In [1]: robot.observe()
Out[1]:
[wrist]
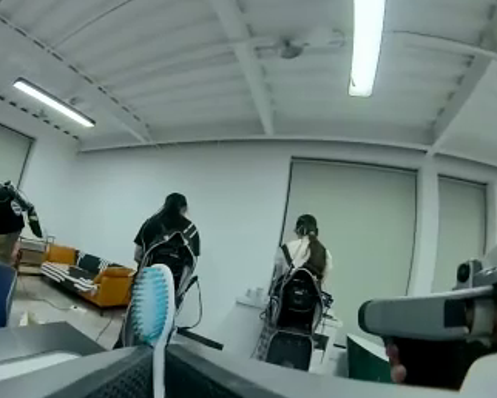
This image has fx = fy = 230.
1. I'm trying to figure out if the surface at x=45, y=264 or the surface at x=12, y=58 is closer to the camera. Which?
surface at x=12, y=58
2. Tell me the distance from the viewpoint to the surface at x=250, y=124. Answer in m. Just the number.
3.15
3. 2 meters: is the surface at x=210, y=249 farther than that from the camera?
Yes.
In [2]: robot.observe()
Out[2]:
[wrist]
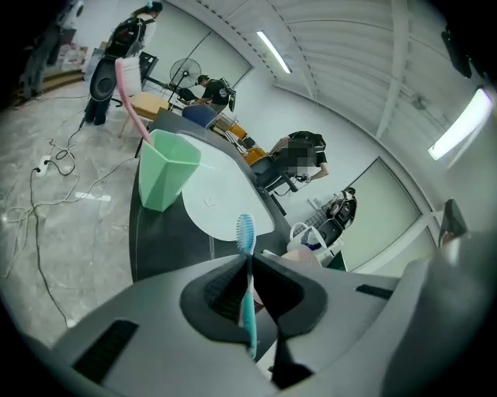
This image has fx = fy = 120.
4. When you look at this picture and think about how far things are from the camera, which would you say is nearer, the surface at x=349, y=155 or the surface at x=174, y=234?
surface at x=174, y=234
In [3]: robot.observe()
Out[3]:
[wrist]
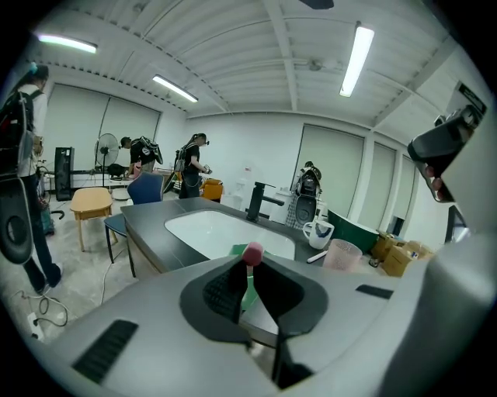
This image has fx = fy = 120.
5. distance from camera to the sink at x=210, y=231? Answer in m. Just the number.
0.43
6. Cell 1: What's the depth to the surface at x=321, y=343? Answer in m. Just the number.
2.03
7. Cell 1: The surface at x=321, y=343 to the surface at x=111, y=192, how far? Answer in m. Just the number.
3.71
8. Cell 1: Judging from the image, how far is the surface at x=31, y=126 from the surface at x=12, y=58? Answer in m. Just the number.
1.76
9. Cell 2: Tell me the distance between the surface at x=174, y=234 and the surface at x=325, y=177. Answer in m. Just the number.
2.91
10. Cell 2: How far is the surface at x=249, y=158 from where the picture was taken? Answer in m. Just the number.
2.79
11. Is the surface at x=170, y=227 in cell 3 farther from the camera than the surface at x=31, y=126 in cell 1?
No.
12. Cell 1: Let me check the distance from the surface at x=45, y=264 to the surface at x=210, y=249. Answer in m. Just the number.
2.69
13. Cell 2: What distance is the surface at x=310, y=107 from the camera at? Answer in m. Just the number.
2.54
